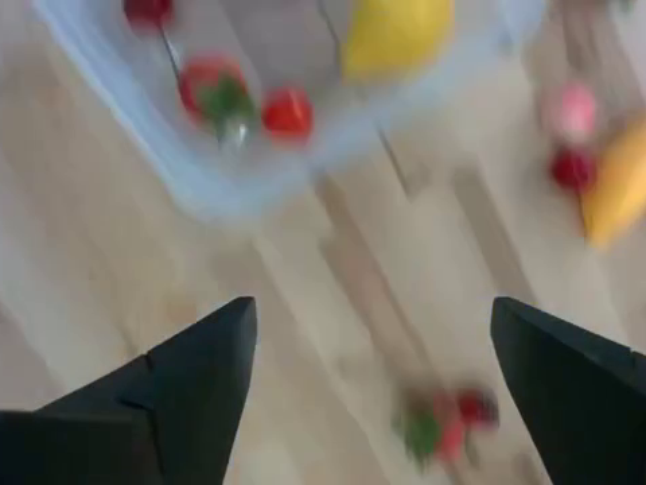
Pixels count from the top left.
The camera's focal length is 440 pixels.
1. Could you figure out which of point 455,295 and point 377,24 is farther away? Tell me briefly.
I'd go with point 455,295.
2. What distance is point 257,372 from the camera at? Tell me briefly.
Around 262 mm.
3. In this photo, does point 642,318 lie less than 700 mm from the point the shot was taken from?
Yes.
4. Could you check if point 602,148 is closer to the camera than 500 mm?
Yes.
